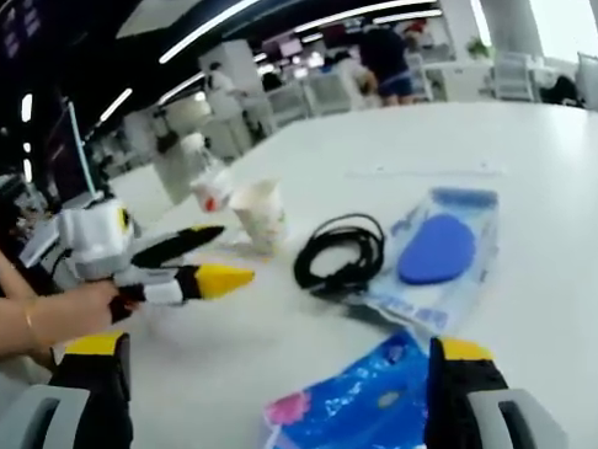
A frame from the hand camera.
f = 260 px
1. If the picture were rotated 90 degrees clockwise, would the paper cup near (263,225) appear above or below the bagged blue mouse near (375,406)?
Above
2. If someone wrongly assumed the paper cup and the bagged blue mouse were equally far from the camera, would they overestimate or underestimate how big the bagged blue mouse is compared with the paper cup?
Overestimate
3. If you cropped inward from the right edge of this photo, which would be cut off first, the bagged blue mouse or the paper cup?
The bagged blue mouse
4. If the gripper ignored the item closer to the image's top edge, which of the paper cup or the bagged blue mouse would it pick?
The bagged blue mouse
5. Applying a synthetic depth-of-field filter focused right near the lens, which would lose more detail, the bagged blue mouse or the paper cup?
The paper cup
